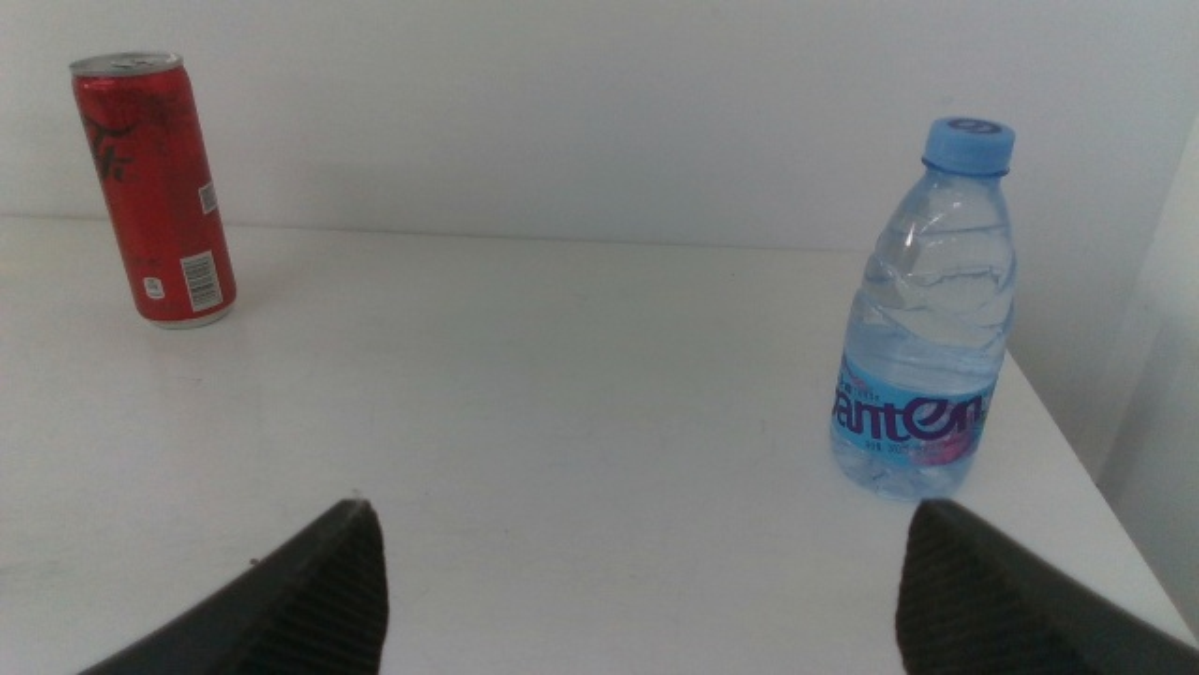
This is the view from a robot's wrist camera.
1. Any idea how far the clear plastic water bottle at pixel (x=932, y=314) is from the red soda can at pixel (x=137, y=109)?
~40 cm
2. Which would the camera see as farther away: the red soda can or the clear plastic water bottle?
The red soda can
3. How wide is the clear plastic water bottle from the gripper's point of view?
~6 cm
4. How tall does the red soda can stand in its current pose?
~15 cm
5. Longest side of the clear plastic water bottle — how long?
~16 cm
